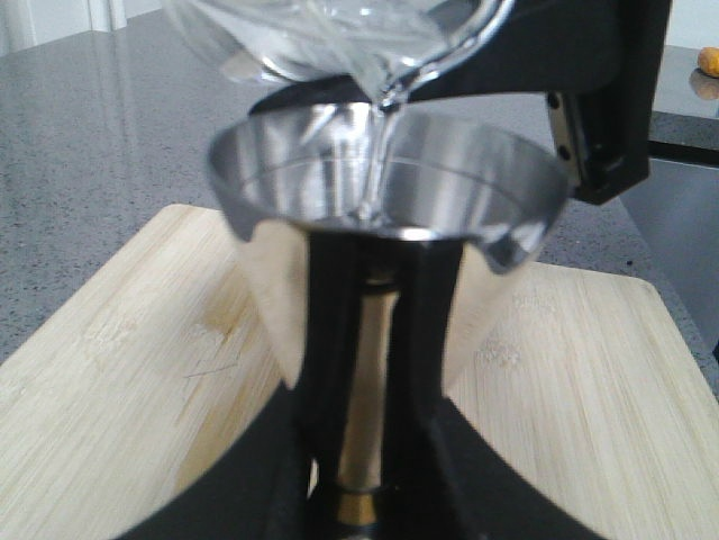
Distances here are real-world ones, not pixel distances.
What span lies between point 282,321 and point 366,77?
5.1 cm

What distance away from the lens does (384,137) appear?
8.9cm

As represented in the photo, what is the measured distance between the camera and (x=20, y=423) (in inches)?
7.25

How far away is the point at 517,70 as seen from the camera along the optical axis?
10.9 centimetres

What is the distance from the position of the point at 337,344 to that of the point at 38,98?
54.6 cm

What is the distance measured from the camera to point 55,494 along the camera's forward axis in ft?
0.54

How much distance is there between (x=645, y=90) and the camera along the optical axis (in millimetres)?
129

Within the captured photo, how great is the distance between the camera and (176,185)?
1.268 ft

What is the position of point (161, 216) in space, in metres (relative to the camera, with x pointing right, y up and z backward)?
(-0.111, 0.017, -0.311)

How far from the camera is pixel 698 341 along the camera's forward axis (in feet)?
0.95

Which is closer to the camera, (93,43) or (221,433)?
(221,433)

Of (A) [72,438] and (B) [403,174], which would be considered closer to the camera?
(B) [403,174]

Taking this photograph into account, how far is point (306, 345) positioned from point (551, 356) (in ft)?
0.67

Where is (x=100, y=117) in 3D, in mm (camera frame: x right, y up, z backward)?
(-224, 112, -482)

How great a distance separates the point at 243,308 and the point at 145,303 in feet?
0.14

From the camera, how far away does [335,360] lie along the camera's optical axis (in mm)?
63

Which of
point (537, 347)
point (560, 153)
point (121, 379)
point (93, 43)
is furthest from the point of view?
point (93, 43)
